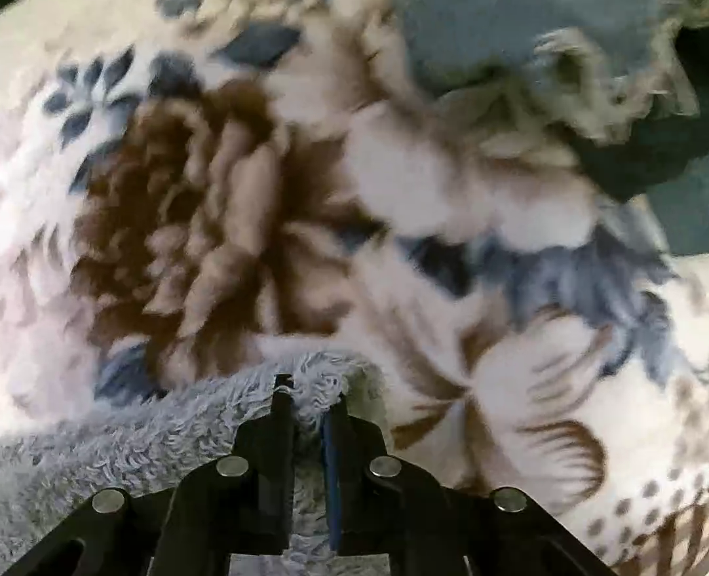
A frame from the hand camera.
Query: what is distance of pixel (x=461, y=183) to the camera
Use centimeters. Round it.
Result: 19 centimeters, roughly.
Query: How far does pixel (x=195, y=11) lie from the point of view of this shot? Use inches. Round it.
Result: I'd say 8 inches.
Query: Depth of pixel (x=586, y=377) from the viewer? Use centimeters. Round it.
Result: Looks like 17 centimeters.
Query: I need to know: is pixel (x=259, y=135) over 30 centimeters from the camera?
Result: no
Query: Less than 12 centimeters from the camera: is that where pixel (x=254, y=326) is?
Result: no
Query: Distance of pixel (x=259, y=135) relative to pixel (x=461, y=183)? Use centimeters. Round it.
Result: Estimated: 10 centimeters.
